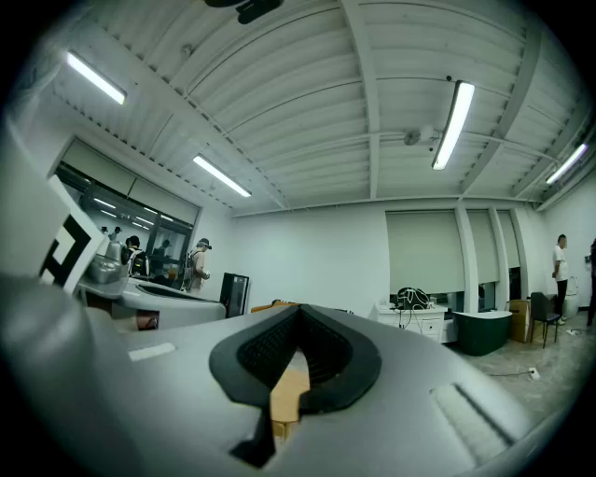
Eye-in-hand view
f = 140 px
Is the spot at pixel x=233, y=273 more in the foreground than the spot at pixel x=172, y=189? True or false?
False.

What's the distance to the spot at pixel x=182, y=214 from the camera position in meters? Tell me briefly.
It's 2.93 metres away.

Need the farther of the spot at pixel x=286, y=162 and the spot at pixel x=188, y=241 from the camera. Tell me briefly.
The spot at pixel x=188, y=241 is farther.

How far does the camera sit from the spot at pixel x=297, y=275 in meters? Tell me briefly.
It's about 2.78 metres away.

